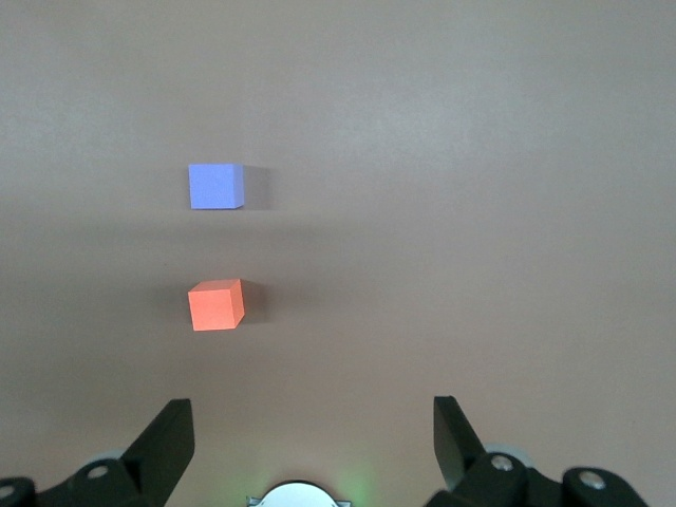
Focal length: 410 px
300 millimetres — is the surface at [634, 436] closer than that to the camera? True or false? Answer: false
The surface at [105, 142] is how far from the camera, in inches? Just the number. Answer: 23.9
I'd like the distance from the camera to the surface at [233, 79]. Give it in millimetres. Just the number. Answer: 585
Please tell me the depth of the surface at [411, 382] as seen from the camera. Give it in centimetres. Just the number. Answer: 68.7
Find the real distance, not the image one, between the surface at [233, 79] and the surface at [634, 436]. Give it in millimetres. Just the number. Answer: 881
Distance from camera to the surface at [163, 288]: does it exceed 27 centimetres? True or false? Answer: true
